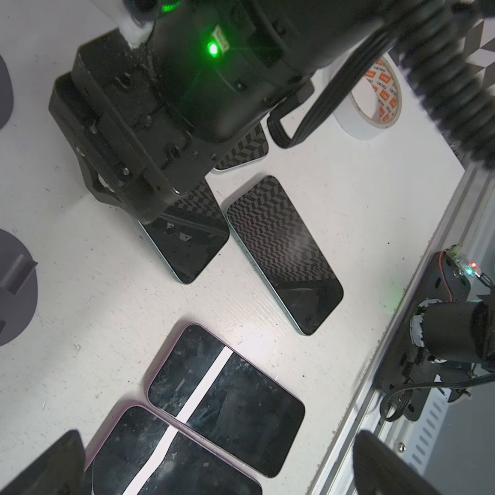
Suppose a coordinate system puts the tape roll at a lower x than the phone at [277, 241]. Toward which image side, left or right, does x increase?
(A) right
(B) left
Answer: B
In a photo editor, should I drag the tape roll right or left to bring it horizontally closer to the phone?
(A) left
(B) right
Answer: A
